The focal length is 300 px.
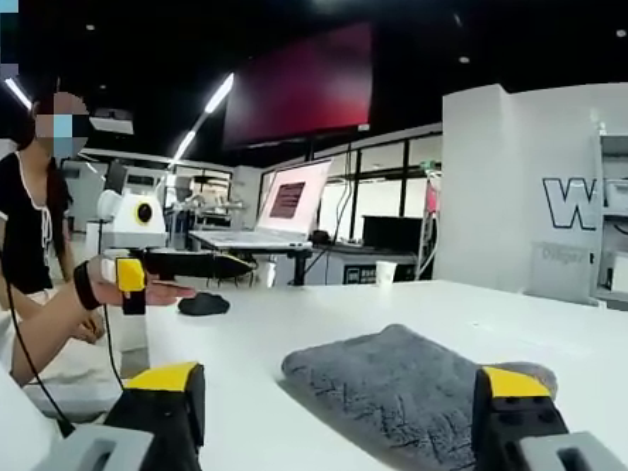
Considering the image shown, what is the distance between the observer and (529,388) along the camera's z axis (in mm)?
66

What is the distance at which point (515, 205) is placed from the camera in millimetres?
2247

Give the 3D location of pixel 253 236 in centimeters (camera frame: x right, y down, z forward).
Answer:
(-17.4, 0.4, 85.2)

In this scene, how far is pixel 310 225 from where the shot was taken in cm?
78.0

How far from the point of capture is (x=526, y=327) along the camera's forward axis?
519mm

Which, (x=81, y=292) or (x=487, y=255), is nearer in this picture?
(x=81, y=292)

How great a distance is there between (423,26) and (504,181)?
158.3 centimetres

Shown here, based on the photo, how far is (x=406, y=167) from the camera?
410.8 cm

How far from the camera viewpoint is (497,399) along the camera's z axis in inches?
2.52

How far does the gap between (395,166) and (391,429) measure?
445.2 centimetres

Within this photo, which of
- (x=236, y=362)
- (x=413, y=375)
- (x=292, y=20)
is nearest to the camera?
(x=413, y=375)

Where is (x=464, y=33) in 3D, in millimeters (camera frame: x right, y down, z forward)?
(1257, -1739, 1873)

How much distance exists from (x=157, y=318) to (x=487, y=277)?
2.720 m

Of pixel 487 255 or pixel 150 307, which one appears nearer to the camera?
pixel 150 307

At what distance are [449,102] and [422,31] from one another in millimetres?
974

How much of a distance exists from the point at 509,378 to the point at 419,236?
3.568 metres

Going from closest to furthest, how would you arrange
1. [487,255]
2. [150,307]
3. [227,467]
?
1. [227,467]
2. [150,307]
3. [487,255]

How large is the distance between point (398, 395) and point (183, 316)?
39.3 cm

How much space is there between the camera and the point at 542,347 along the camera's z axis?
1.292 ft

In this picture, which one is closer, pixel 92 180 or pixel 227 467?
pixel 227 467

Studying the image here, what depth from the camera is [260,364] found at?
0.339 m

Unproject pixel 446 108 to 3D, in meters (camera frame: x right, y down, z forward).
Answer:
(1.420, -1.390, 2.803)

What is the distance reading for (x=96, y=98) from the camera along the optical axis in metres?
3.306
